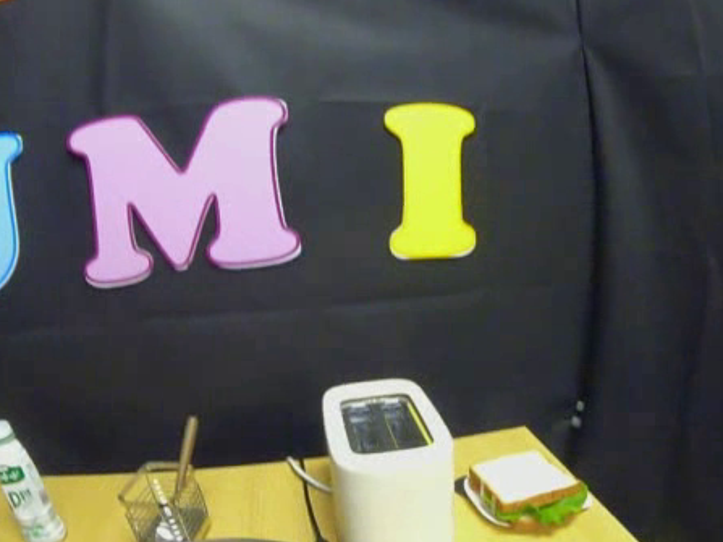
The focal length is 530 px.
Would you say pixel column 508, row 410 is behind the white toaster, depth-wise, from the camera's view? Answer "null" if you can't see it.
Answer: Yes.
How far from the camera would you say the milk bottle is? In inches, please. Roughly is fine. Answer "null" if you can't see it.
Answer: 20 in.
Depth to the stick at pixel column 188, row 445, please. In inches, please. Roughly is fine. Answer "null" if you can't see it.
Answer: 24 in.
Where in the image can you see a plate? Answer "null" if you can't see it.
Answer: column 474, row 500
